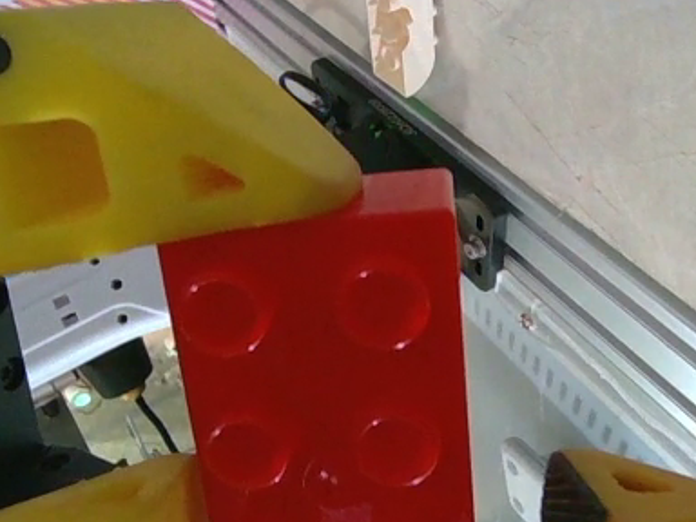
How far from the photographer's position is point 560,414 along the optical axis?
417 mm

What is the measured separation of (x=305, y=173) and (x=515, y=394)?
41.4 cm

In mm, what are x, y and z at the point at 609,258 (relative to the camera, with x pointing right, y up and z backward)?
(116, 1, -313)

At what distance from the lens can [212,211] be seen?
0.235 ft

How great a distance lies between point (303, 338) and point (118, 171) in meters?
0.025

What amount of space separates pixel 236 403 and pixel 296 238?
0.065 feet

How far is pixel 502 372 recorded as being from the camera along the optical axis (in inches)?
18.16

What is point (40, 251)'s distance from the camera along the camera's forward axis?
72 mm

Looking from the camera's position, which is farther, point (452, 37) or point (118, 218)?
point (452, 37)

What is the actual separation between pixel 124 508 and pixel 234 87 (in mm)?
46

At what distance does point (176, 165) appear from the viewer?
2.77 inches

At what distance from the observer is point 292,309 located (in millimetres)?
75

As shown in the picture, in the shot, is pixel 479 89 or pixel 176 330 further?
pixel 479 89

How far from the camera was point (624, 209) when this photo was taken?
290mm

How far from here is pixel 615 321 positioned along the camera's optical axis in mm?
330

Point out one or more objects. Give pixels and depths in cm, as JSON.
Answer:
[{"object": "red brick", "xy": [319, 419], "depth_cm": 7.8}]

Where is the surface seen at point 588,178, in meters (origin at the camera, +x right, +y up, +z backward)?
(0.103, 0.035, -0.301)

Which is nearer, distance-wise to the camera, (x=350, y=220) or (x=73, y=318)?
(x=350, y=220)
